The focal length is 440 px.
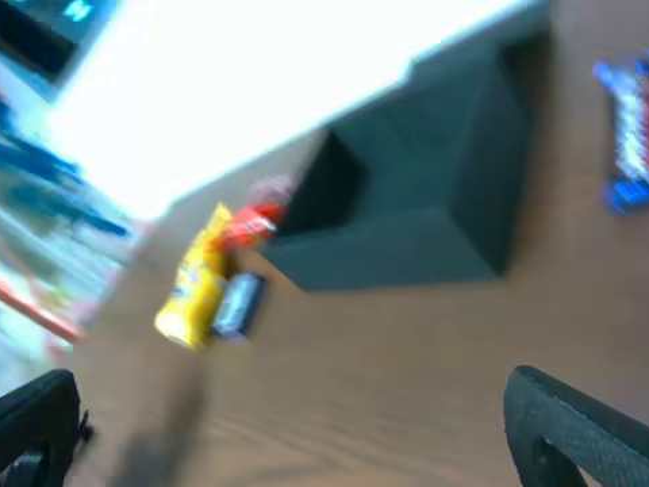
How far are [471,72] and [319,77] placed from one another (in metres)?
0.38

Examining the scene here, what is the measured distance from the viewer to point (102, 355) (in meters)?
0.71

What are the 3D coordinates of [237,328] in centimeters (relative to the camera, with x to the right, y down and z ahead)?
(-9.5, 9.2, 47.0)

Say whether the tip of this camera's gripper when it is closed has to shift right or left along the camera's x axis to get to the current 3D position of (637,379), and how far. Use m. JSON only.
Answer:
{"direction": "right", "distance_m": 0.163}

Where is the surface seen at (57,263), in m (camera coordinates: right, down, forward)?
(-0.773, 0.057, 1.201)

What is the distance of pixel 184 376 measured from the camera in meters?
0.50

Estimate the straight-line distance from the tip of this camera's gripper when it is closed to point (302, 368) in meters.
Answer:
0.30

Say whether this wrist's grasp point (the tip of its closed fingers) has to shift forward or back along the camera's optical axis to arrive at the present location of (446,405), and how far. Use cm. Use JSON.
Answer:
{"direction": "forward", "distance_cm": 18.9}

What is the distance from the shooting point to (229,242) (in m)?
0.60

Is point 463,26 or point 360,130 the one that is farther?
point 463,26

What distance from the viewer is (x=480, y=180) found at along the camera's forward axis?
12.17 inches

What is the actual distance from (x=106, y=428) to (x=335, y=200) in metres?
0.41

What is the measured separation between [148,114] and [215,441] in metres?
0.77

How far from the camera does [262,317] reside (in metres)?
0.48

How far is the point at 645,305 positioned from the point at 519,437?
20.8 cm

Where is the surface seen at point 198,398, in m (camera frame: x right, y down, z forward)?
(-0.134, 0.164, 0.455)

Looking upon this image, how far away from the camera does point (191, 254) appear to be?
602mm

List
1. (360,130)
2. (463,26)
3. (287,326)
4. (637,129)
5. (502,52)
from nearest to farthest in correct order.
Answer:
(637,129) → (287,326) → (360,130) → (502,52) → (463,26)

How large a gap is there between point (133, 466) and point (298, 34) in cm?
62.9

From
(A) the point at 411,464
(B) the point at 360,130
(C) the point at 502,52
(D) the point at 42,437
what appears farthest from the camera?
(C) the point at 502,52

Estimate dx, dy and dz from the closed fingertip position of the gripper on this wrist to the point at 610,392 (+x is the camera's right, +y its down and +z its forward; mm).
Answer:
(152, 41, 139)

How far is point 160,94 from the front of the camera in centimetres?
87.6

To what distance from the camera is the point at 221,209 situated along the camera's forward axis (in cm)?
69.9

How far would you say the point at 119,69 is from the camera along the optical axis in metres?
0.87

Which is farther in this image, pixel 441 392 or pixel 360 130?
pixel 360 130

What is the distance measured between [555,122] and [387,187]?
0.543 ft
